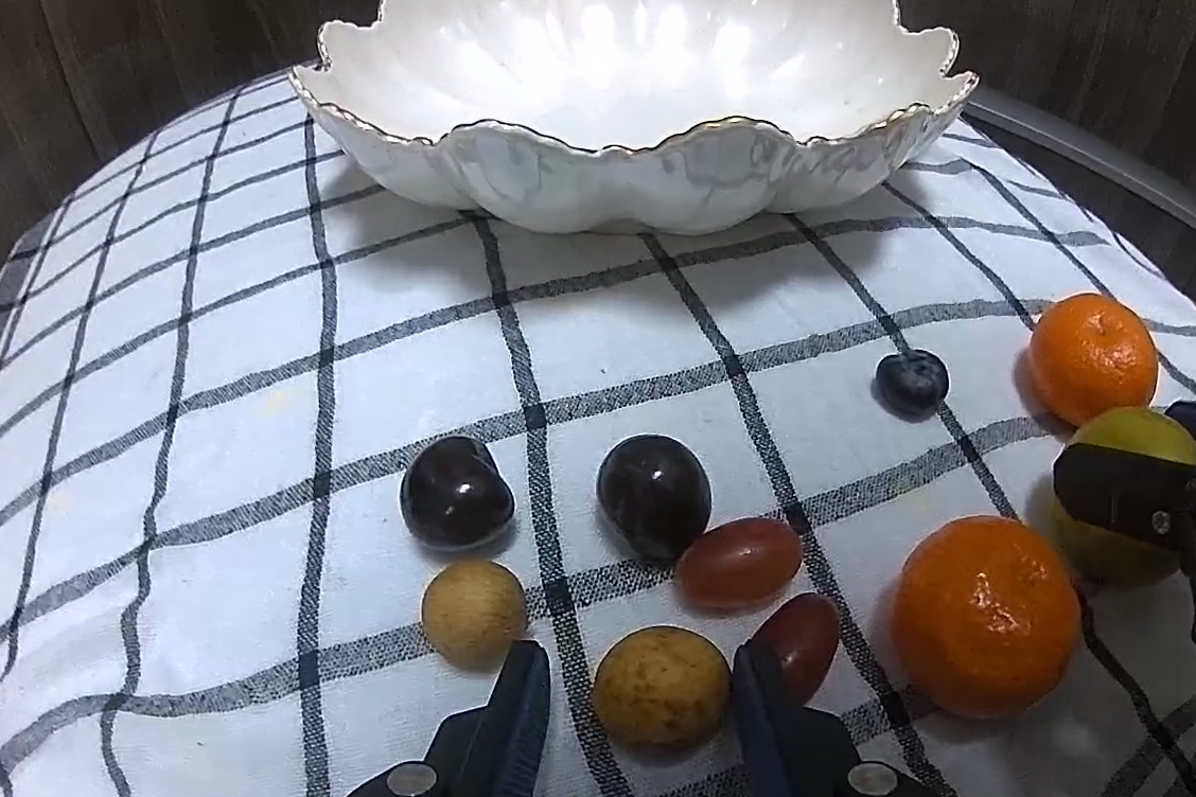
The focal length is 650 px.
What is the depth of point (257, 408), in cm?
18.0
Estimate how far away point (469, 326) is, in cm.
20.0
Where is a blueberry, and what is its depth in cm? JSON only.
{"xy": [915, 377], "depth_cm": 17.3}
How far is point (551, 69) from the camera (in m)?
0.301
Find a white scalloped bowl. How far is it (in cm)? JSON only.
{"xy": [680, 90], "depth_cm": 29.3}
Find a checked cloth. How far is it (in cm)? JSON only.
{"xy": [168, 573], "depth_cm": 14.7}
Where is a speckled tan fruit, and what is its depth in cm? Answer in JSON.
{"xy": [662, 683], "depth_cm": 11.3}
